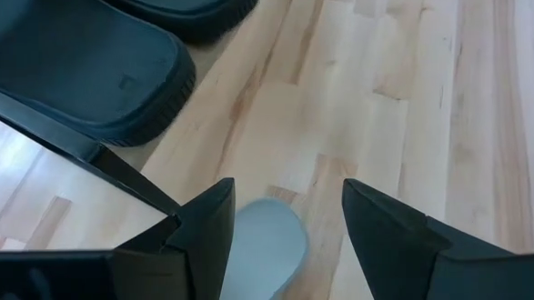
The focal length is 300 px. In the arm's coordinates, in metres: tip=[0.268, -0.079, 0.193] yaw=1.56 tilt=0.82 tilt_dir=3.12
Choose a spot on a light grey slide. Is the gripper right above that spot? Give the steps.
Light grey slide: pixel (260, 245)
Going straight down, the gripper lands at: (273, 248)
Error right in the picture ≈ -0.011 m
Error up in the picture ≈ 0.003 m
Picture right, in the arm's axes = (cos(yaw), sin(yaw)) = (cos(1.56), sin(1.56)) = (0.011, 1.000)
Picture up, in the arm's axes = (-sin(yaw), cos(yaw)) = (-1.000, 0.011)
Move = error right * picture right + error up * picture up = -0.011 * (0.011, 1.000) + 0.003 * (-1.000, 0.011) = (-0.003, -0.011) m
Goal = tip + move = (0.268, -0.079) + (-0.003, -0.011) = (0.265, -0.090) m
Distance to move = sqrt((-0.003)^2 + (-0.011)^2) = 0.011 m
Lined up (within 0.02 m)? 0.011 < 0.02, so yes
